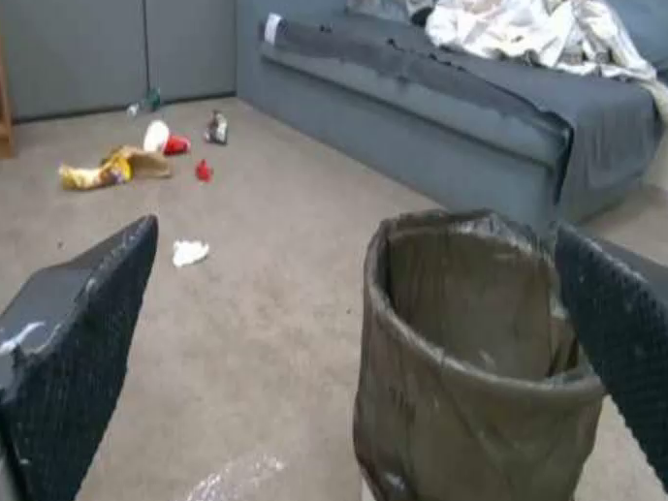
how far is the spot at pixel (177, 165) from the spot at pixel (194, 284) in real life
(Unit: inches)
22.0
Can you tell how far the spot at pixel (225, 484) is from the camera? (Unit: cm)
56.6
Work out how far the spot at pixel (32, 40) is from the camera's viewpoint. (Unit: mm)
1462
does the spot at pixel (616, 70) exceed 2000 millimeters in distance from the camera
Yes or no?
No.
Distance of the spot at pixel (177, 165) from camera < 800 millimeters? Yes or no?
No.
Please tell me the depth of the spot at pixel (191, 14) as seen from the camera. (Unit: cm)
178.1
